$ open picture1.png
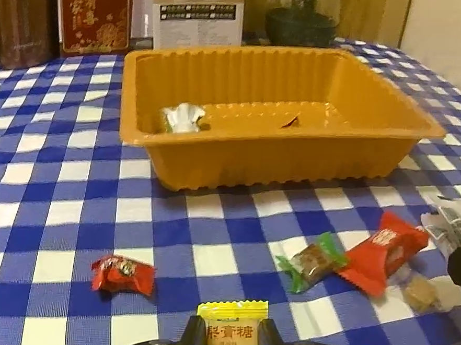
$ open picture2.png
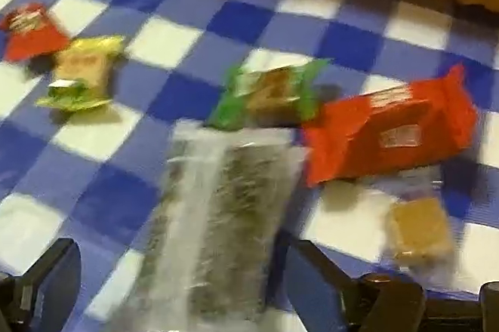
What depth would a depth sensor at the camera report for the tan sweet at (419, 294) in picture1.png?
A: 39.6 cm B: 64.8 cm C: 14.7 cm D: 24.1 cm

D: 24.1 cm

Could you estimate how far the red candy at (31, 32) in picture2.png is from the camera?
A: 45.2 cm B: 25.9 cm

B: 25.9 cm

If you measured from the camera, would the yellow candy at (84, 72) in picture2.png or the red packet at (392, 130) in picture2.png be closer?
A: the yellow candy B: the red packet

B: the red packet

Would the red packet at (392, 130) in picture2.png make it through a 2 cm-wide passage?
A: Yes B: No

B: No

